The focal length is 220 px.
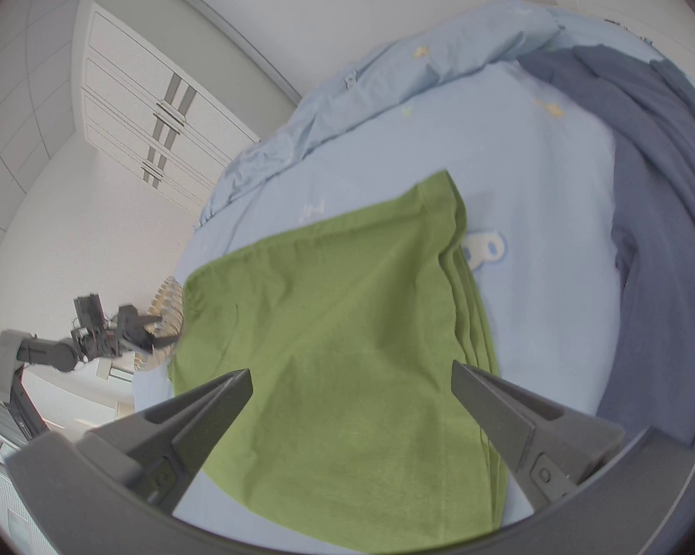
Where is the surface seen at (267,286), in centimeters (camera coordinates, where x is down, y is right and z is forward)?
(1.2, -10.1, 26.3)

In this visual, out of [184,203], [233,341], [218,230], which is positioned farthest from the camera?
[184,203]

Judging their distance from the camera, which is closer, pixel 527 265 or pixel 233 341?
pixel 527 265

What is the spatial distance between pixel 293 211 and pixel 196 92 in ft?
3.960

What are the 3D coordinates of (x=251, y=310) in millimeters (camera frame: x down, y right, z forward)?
(44, -123, 265)

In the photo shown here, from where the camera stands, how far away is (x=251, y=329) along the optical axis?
0.812ft

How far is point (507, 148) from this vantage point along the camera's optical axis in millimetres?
152

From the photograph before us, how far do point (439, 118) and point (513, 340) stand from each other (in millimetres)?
278

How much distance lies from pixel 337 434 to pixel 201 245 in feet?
2.952

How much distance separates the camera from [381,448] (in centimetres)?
11.4

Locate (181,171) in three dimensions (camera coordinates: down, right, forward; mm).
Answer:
(-865, -1384, 1384)

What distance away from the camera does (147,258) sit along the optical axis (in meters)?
2.178

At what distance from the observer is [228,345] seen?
0.850 ft

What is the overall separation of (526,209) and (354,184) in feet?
0.678

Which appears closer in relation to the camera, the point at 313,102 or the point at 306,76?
the point at 313,102

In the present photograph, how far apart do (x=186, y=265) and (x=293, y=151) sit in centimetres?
69.8

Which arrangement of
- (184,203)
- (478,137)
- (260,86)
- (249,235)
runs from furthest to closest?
1. (184,203)
2. (260,86)
3. (249,235)
4. (478,137)

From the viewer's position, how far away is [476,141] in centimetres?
17.8

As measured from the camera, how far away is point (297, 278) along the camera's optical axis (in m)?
0.238

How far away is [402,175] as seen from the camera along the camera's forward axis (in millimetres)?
224

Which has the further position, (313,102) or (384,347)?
(313,102)

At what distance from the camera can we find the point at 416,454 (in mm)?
102

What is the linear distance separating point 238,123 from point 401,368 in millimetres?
1394
